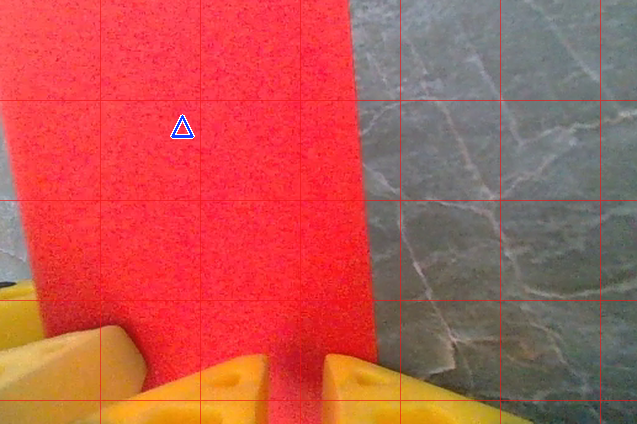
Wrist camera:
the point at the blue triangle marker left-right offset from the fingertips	2.4 cm to the left
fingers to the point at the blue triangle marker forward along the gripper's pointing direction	2.5 cm
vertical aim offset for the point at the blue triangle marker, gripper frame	4.3 cm up
